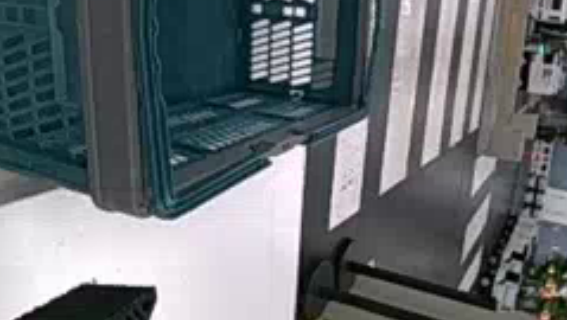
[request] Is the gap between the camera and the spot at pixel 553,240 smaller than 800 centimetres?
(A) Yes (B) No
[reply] (B) No
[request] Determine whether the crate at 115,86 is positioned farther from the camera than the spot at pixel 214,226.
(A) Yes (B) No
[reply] (B) No
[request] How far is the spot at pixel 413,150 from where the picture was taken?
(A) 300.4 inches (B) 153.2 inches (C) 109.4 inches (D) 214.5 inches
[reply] (B) 153.2 inches
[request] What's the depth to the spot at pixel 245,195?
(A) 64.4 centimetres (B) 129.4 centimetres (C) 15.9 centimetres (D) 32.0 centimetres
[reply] (A) 64.4 centimetres
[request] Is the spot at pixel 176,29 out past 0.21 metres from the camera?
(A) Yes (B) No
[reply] (A) Yes
